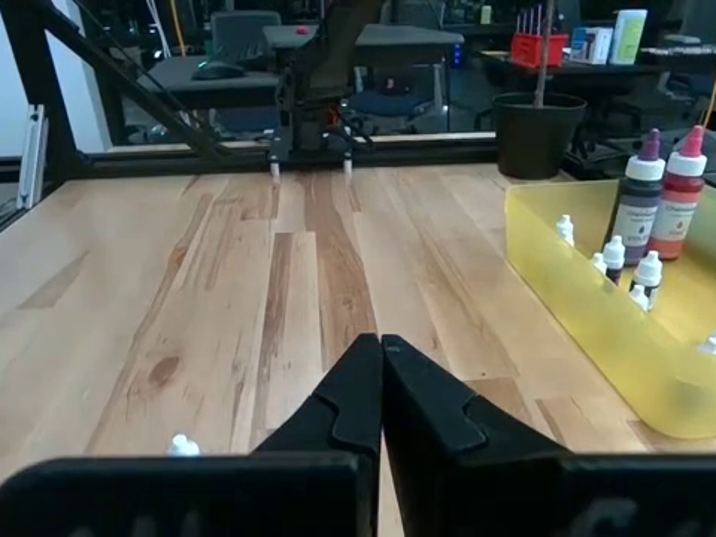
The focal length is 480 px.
> fingertips to the small bottle seen at x=646, y=276, forward component along the approach axis only (cm)?
24.9 centimetres
> Which side would I find the label seen at x=676, y=211 on relative to my fingers, left or right?
right
> What lateral offset separates the small bottle seen at x=646, y=276 from the gripper's fingertips (cm)?
right: 22.8 centimetres
> From the camera, how far is the label seen at x=676, y=211 (cm)?
42.9 centimetres
